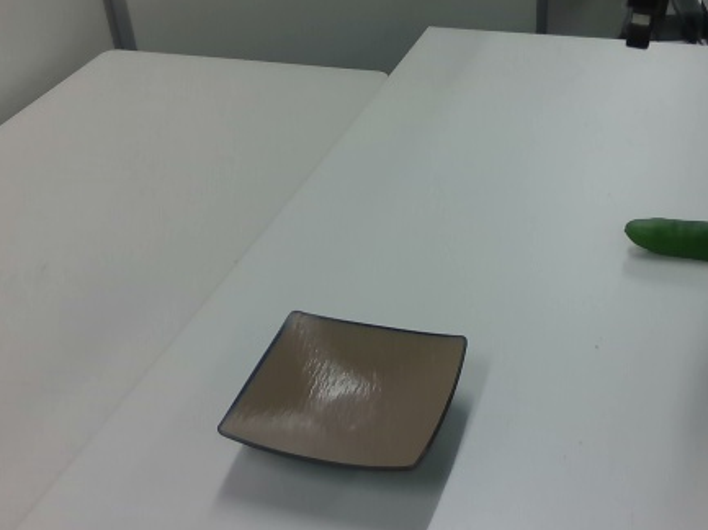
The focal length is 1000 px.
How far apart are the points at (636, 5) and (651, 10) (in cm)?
1.4
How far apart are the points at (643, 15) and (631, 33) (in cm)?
2.1
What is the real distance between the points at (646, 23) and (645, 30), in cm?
0.7
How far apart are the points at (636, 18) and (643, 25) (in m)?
0.009
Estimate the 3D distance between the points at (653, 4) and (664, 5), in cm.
12.4
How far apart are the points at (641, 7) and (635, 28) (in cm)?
3.3
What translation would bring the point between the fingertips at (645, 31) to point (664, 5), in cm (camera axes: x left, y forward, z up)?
-2.6, 2.1, 3.2
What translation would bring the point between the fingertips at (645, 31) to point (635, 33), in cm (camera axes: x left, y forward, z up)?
2.4, -5.2, -1.6
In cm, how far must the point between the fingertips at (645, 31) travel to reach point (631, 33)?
6.0
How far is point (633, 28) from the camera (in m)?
0.950
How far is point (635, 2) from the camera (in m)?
0.921
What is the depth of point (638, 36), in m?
0.953
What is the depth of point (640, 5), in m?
0.919
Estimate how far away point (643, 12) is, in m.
0.923
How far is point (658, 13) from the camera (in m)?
1.032
